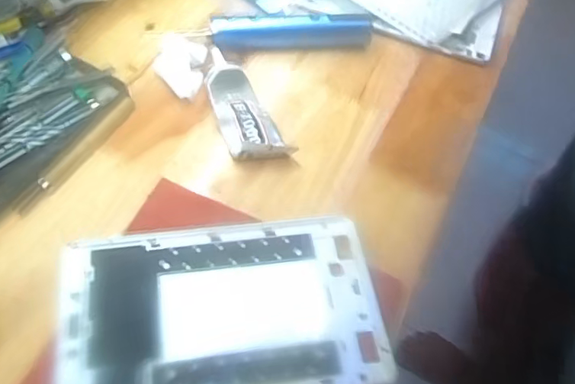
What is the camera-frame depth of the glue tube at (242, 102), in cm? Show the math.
Opposite edges: (211, 47), (284, 156)
True span across the line of sight ≈ 11.2 cm
Span in pixels = √((284 − 211)² + (156 − 47)²) = 131 px
Focal length ≈ 510 px
Distance from the camera = focal length × true span ÷ span in pixels = 510 × 11.2 ÷ 131 = 43.6 cm
